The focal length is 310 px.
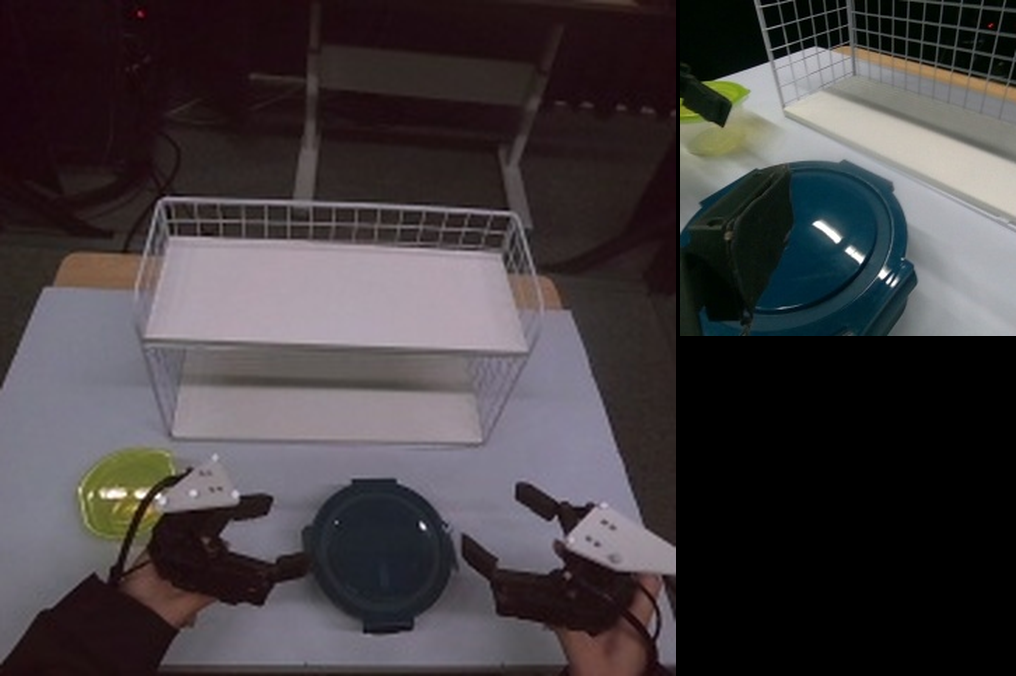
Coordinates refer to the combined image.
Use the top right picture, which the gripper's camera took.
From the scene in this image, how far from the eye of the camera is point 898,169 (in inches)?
13.30

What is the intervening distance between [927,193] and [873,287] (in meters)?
0.167

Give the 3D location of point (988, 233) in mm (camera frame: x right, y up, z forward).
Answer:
(127, -59, 262)

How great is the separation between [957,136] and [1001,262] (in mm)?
170

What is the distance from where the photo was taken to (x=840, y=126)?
404 millimetres

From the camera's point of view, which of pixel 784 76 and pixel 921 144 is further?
pixel 784 76

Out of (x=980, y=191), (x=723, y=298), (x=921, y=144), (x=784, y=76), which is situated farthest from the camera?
(x=784, y=76)

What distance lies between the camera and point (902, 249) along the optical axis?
0.585 feet

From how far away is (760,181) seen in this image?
79mm

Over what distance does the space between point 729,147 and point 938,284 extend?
306 mm

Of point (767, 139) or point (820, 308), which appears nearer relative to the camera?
point (820, 308)

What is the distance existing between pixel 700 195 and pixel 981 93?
420 mm

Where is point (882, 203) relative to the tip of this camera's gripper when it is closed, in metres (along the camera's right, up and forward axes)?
(0.004, -0.018, 0.100)

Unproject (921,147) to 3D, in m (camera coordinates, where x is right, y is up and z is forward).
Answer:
(0.087, 0.024, 0.350)

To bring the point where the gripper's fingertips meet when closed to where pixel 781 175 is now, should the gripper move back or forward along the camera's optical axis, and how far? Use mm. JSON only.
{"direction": "back", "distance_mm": 28}

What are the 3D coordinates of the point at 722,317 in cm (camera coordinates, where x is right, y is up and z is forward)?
(-2.6, -3.2, 6.7)

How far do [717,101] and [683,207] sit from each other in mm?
128

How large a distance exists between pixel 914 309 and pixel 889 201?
0.272 ft

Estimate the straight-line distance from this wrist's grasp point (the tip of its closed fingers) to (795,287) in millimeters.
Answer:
94

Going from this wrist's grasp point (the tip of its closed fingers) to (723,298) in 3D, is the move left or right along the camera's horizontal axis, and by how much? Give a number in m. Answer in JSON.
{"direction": "left", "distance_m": 0.046}

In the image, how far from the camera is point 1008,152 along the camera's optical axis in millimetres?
327

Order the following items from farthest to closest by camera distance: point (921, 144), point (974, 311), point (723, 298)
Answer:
point (921, 144) > point (974, 311) > point (723, 298)

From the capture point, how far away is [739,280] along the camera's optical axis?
0.065 metres

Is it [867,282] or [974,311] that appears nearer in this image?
[867,282]

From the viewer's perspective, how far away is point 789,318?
0.155 meters

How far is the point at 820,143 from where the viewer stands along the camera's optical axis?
1.311 ft

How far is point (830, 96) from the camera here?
0.478m
